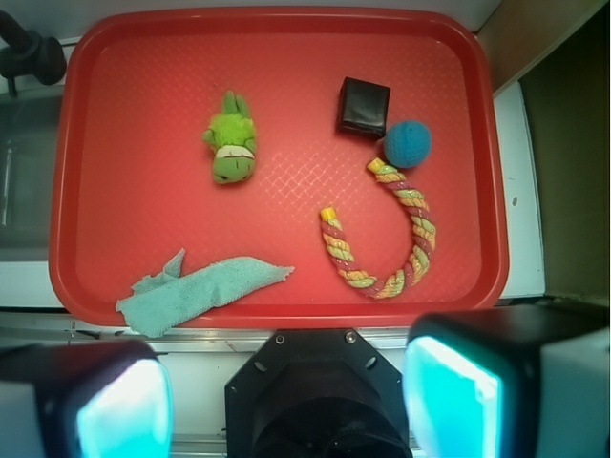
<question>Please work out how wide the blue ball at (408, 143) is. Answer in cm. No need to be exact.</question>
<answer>4 centimetres.</answer>
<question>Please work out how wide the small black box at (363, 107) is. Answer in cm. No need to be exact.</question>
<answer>4 centimetres.</answer>
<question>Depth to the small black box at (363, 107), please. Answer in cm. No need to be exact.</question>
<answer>28 centimetres.</answer>
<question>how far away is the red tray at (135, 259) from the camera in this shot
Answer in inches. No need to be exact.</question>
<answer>11 inches.</answer>
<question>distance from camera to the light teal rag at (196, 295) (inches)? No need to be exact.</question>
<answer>11 inches.</answer>
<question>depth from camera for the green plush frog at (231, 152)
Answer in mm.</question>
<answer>268 millimetres.</answer>
